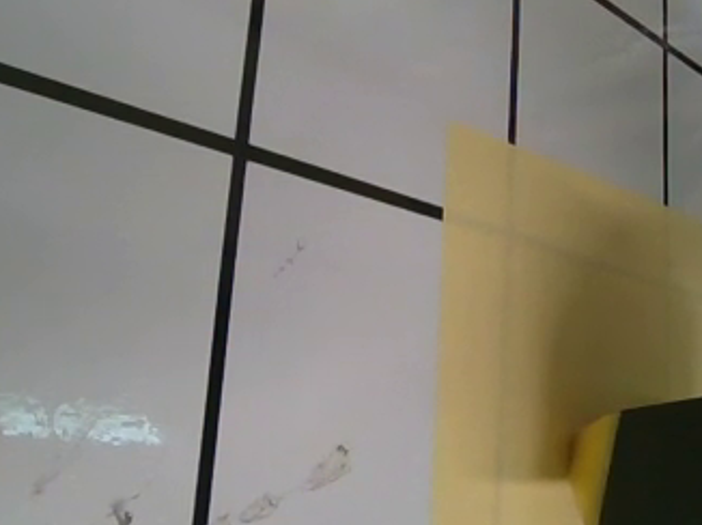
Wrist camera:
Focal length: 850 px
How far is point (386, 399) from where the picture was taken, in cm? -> 22.0 cm
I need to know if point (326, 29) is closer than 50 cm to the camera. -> Yes
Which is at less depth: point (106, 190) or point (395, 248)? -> Point (106, 190)
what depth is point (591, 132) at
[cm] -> 29.8 cm
